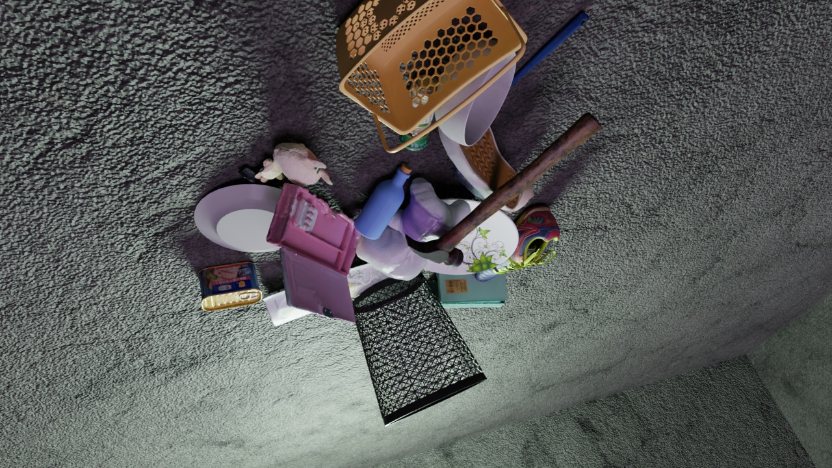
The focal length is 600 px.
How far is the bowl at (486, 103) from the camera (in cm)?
75.9
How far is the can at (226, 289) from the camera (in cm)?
101.6
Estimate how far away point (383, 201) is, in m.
0.921
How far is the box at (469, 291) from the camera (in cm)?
130.6
